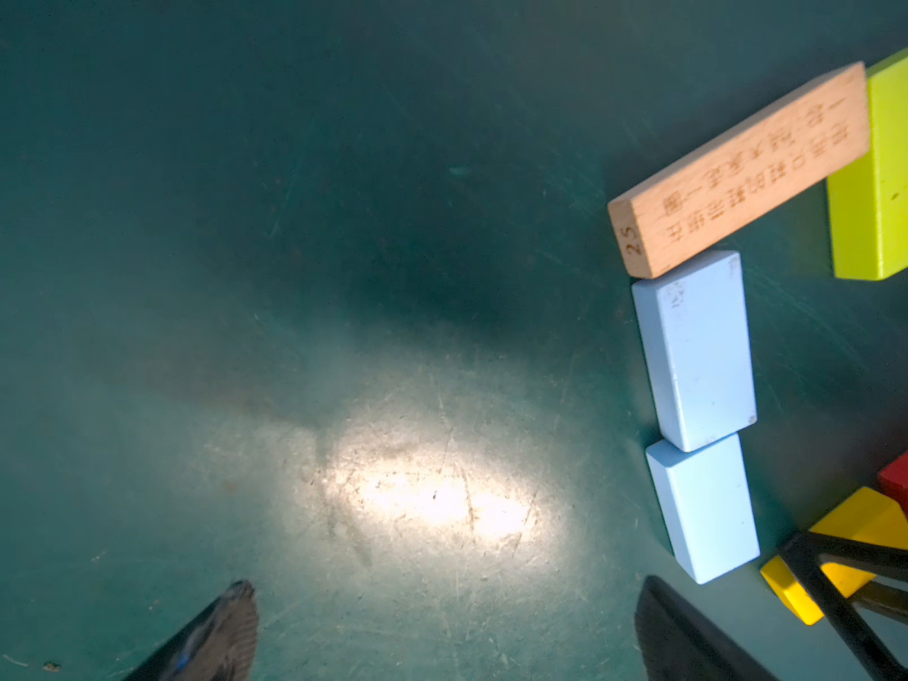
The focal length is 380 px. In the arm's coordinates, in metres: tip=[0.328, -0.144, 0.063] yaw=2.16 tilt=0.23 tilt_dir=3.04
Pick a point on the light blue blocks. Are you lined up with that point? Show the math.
Light blue blocks: at (695, 348)
Spot straight below the gripper: (431, 460)
Gap right in the picture ≈ 0.087 m
Gap up in the picture ≈ 0.040 m
Picture right, in the arm's axes = (cos(yaw), sin(yaw)) = (cos(2.16), sin(2.16)) = (-0.556, 0.831)
Picture up, in the arm's axes = (-sin(yaw), cos(yaw)) = (-0.831, -0.556)
Move = gap right × picture right + gap up × picture up = 0.087 × (-0.556, 0.831) + 0.040 × (-0.831, -0.556) = (-0.082, 0.050) m
New position = tip + move = (0.328, -0.144) + (-0.082, 0.050) = (0.246, -0.094) m
Distance to move = √((-0.082)² + 0.050²) = 0.096 m
Lined up (within 0.02 m)? 0.096 ≥ 0.02, so no
